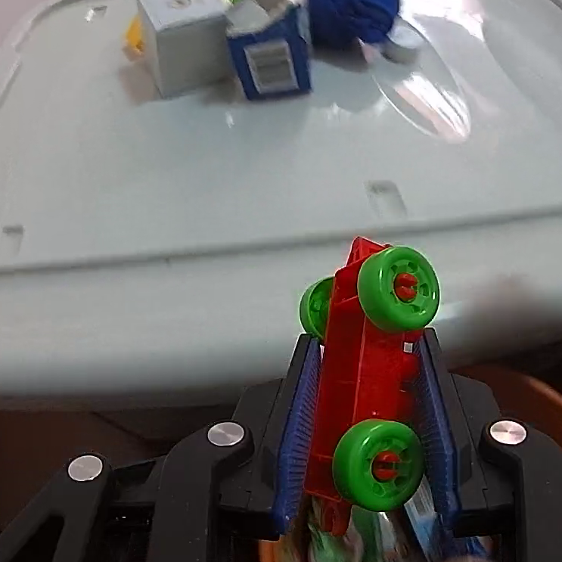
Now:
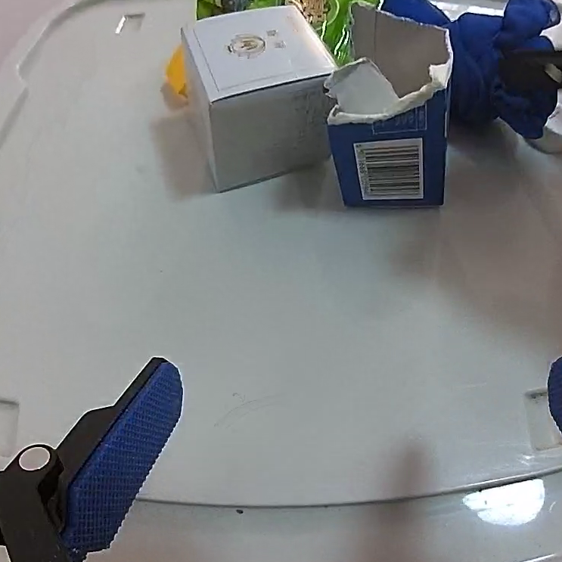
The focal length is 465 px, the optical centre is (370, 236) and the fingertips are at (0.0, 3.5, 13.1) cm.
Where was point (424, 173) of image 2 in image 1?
[294, 67]
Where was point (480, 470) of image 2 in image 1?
[334, 228]
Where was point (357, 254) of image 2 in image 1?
[255, 124]
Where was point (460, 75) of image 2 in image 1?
[319, 9]
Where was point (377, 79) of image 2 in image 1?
[256, 8]
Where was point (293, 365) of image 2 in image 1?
[209, 183]
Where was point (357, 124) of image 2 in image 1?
[245, 36]
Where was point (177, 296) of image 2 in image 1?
[135, 158]
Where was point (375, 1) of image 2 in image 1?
out of view
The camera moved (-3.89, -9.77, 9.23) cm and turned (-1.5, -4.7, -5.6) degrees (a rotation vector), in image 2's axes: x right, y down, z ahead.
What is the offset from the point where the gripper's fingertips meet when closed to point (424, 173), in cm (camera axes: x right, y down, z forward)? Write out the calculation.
Match in image 1: (294, 67)
Lens distortion: too large to triangulate
Estimated depth ≈ 20.5 cm
Right of the camera = (x − centre x) × depth ÷ focal length = (424 − 370) × 20.5 ÷ 465 = 2.4 cm
Down from the camera = (y − centre y) × depth ÷ focal length = (173 − 236) × 20.5 ÷ 465 = -2.8 cm
From the fingertips = (right, down, depth) − fingertips = (2.4, -2.8, 20.5) − (0.0, 3.5, 13.1) = (2.4, -6.3, 7.4) cm
Between the fingers? no
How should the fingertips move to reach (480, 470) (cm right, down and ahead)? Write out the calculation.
Match in image 1: (334, 228)
Lens distortion: too large to triangulate
Estimated depth ≈ 15.5 cm
Right of the camera ≈ 4.1 cm
Down from the camera ≈ 8.7 cm
From the fingertips = (right, down, depth) − fingertips = (4.1, 8.7, 15.5) − (0.0, 3.5, 13.1) = (4.1, 5.2, 2.4) cm
Between the fingers? no
